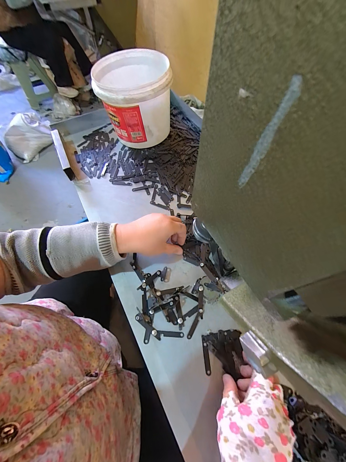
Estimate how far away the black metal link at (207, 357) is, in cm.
29.3
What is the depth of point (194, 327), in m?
0.311
